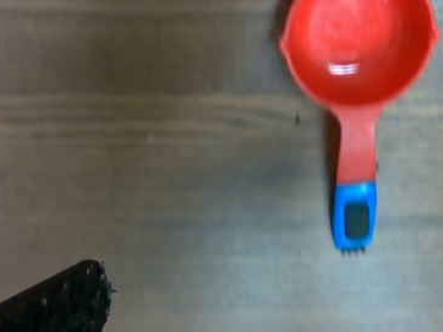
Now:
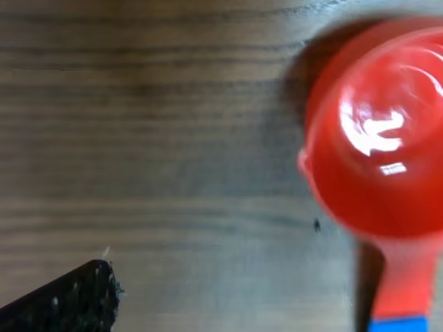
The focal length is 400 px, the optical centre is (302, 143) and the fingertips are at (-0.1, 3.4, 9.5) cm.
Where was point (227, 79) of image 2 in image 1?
[234, 10]
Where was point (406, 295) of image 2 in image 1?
[358, 160]
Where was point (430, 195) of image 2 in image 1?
[370, 81]
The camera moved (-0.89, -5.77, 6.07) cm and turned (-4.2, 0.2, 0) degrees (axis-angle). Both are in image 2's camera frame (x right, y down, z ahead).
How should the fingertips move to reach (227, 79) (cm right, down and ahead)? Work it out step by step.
Match in image 1: (234, 10)
Lens distortion: small
Corrected for the turn = (234, 10) rotated by (4.2, -0.2, 0) degrees = (231, -24)
Shift in y = -24 - 79 = -103 px
Pixels from centre = -24 - 143 = -167 px
Depth = (focal length * move down - pixels from centre * move ahead) / shift = (400 * (-5.77) - (-167) * 6.07) / (-103) = (-2308 - (-1013.69)) / (-103) = -1294.31 / (-103) = 12.6 cm
Right of the camera = (x - centre x) * depth / focal length = (227 - 302) * 12.6 / 400 = -2.4 cm
Down from the camera = (y - centre y) * depth / focal length = (79 - 143) * 12.6 / 400 = -2.0 cm
Offset = (right, down, depth) - fingertips = (-2.4, -2.0, 12.6) - (-0.1, 3.4, 9.5) = (-2.3, -5.4, 3.1) cm
Between the fingers? no
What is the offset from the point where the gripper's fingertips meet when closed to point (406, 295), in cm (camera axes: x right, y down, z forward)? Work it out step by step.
Match in image 1: (358, 160)
Lens distortion: small
Corrected for the turn = (358, 160) rotated by (4.2, -0.2, 0) degrees = (357, 131)
Shift in y = 131 - 295 = -164 px
Pixels from centre = 131 - 143 = -12 px
Depth = (focal length * move down - pixels from centre * move ahead) / shift = (400 * (-5.77) - (-12) * 6.07) / (-164) = (-2308 - (-72.84)) / (-164) = -2235.16 / (-164) = 13.6 cm
Right of the camera = (x - centre x) * depth / focal length = (406 - 302) * 13.6 / 400 = 3.5 cm
Down from the camera = (y - centre y) * depth / focal length = (295 - 143) * 13.6 / 400 = 5.2 cm
Offset = (right, down, depth) - fingertips = (3.5, 5.2, 13.6) - (-0.1, 3.4, 9.5) = (3.6, 1.8, 4.1) cm
Between the fingers? no
